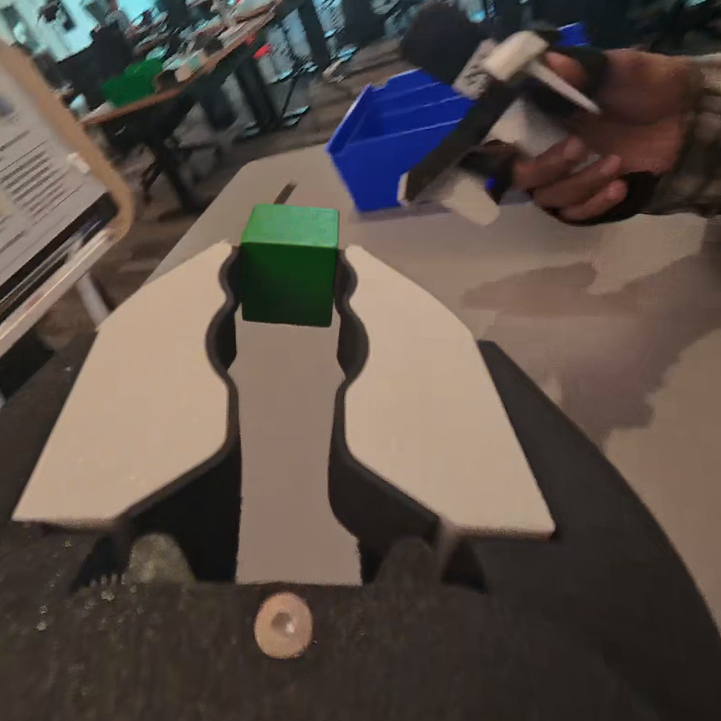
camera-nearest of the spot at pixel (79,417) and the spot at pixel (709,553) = spot at pixel (79,417)
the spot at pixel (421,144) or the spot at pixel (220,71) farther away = spot at pixel (220,71)
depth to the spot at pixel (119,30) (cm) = 357
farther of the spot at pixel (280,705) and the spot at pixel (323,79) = spot at pixel (323,79)
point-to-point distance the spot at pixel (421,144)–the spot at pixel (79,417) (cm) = 55
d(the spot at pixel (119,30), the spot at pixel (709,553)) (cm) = 492
